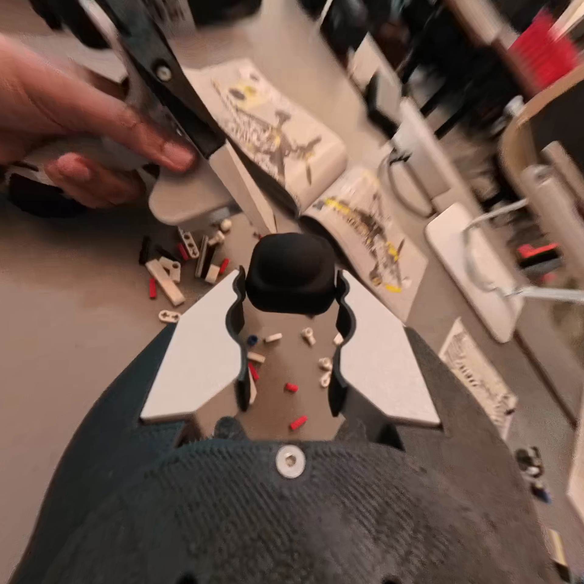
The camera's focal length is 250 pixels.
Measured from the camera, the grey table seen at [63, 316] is 0.157 meters away.
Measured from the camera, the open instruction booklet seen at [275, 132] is 0.275 meters away.
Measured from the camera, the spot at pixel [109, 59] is 0.228 meters away.
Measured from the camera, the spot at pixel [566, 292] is 0.340 meters away.
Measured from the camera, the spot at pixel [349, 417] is 0.075 meters away.
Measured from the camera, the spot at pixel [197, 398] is 0.066 meters away.
